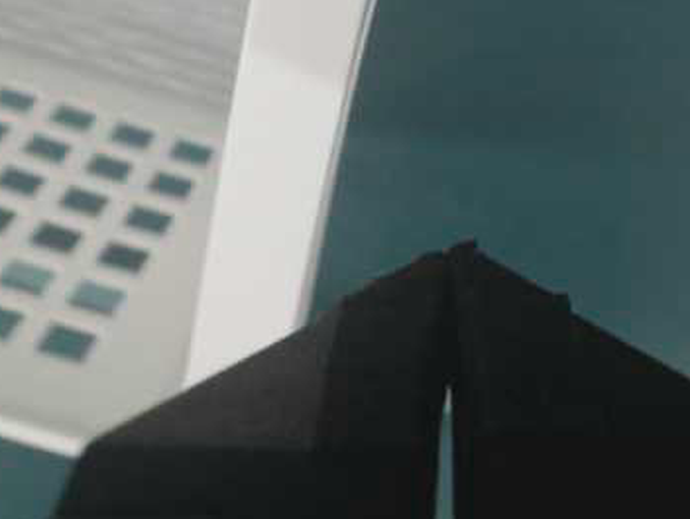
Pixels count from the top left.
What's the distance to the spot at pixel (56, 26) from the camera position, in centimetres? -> Around 32.4 cm
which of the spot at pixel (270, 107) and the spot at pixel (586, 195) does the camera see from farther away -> The spot at pixel (586, 195)
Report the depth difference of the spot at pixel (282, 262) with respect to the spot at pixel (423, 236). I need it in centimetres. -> Around -11.9 cm
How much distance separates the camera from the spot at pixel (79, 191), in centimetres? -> Around 29.5 cm
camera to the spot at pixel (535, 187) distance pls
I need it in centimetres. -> Around 32.1 cm
